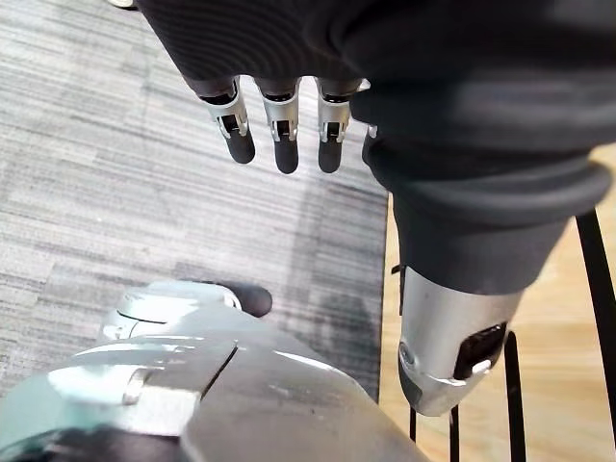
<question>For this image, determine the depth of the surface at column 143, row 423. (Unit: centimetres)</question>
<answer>10.5 centimetres</answer>
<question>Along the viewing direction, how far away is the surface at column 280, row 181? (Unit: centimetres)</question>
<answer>71.2 centimetres</answer>
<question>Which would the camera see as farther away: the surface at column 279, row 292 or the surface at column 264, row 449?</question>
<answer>the surface at column 279, row 292</answer>
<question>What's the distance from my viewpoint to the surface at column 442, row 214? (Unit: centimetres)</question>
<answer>6.2 centimetres</answer>
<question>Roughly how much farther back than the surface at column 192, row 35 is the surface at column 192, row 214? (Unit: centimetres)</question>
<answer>55.1 centimetres</answer>
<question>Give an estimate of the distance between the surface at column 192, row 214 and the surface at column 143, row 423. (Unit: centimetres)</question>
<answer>57.0 centimetres</answer>
